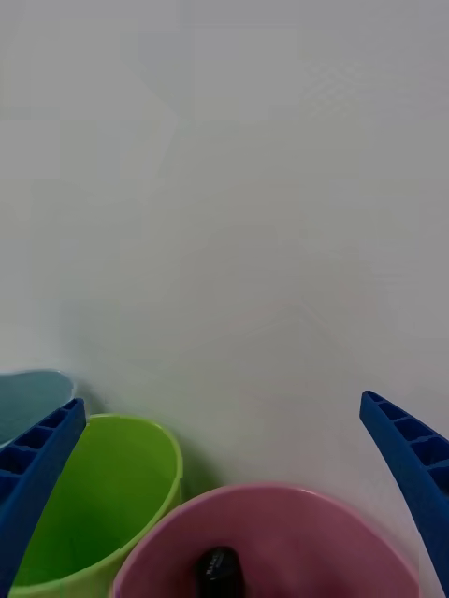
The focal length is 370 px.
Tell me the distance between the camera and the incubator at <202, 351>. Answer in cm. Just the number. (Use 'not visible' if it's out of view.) not visible
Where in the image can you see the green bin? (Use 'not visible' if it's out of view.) <104, 505>
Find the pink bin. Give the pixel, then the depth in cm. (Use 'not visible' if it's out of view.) <281, 541>, 25.9 cm
